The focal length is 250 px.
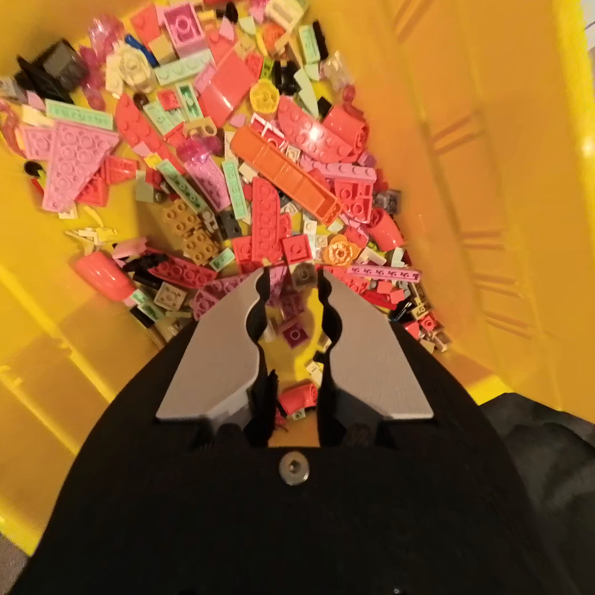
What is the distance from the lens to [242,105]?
5.46 inches

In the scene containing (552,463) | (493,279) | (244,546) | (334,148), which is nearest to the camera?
(244,546)

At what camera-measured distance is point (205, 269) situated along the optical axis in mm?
153

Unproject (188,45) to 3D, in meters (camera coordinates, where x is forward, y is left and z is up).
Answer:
(0.126, 0.055, 0.127)

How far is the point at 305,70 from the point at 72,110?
0.401 ft

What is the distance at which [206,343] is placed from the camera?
8.4cm

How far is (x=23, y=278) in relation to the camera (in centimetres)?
11.4

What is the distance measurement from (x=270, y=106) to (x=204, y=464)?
16.0 cm

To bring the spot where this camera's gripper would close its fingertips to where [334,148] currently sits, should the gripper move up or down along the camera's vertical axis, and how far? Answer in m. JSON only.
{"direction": "up", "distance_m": 0.069}

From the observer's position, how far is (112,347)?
0.141 metres

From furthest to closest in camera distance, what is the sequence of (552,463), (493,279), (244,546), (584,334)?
1. (552,463)
2. (493,279)
3. (584,334)
4. (244,546)

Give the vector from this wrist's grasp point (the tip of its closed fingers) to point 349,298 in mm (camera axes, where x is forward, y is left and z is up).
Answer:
(-45, -22, -16)

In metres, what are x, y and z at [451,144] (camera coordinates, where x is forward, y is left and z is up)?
(0.101, -0.063, 0.062)

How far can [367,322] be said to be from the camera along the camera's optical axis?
0.095 meters

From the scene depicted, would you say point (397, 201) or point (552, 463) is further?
point (552, 463)

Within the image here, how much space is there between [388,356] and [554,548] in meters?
0.330

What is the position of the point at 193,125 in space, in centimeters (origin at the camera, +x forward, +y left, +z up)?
(13.6, 5.6, 9.4)

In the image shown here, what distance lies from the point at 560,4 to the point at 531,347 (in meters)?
0.123

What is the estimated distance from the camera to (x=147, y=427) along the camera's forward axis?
6.0 cm

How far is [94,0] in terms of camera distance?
116mm

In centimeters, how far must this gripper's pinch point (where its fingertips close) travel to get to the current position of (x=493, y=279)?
9.9

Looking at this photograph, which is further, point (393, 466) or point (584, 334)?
point (584, 334)

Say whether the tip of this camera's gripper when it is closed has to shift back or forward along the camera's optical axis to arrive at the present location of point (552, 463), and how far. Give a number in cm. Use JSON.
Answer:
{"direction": "forward", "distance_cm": 10.7}

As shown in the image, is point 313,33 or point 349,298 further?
point 313,33

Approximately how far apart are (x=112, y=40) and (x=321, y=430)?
25.9cm

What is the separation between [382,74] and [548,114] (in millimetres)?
74

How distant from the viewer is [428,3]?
84mm
